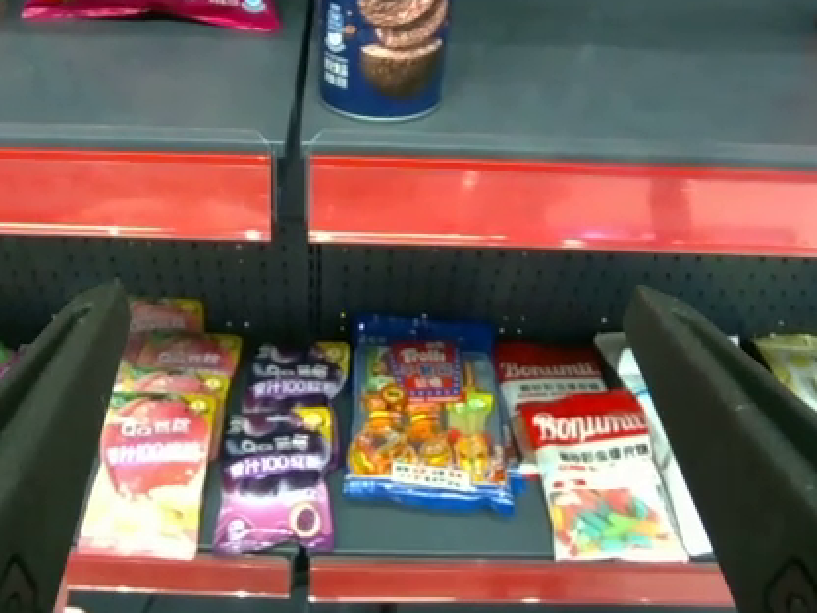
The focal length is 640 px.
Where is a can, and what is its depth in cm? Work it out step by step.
Pixel: (383, 8)
Endpoints: (321, 45), (446, 45)
Apparent size = 446 - 321 = 125 px
Physical size ≈ 6.0 cm
Depth = focal length × physical size / apparent size = 640 × 6.0 / 125 = 30.7 cm
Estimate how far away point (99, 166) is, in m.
0.294
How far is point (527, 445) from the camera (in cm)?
64.8
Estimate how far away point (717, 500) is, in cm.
9.6
